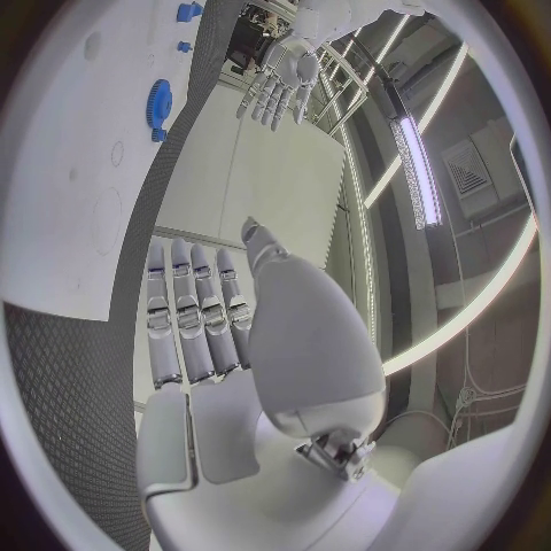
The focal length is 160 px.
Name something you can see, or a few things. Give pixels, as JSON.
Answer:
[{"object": "task board", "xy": [69, 172]}, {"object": "blue gear", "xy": [156, 109]}]

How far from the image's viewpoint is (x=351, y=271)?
2.192 metres

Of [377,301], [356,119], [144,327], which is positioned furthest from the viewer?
[356,119]

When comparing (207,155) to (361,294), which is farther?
(361,294)

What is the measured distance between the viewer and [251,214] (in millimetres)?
1060

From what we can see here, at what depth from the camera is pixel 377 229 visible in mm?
2167

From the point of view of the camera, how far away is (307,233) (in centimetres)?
127.3

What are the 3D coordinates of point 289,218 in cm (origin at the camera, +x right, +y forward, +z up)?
(15.0, 117.9, 35.2)

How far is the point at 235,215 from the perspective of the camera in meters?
1.024

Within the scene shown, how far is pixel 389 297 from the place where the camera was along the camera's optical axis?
6.288 feet

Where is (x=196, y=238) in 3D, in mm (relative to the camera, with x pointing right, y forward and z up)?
(-496, 959, 196)

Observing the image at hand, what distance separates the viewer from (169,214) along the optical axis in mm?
847

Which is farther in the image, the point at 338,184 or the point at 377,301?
the point at 377,301

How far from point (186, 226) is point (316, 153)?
3.642ft

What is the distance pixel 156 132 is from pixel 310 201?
121.9cm

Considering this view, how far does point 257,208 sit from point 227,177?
27.4 cm

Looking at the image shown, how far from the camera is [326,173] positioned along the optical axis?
3.938ft

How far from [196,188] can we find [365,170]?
2.776 m
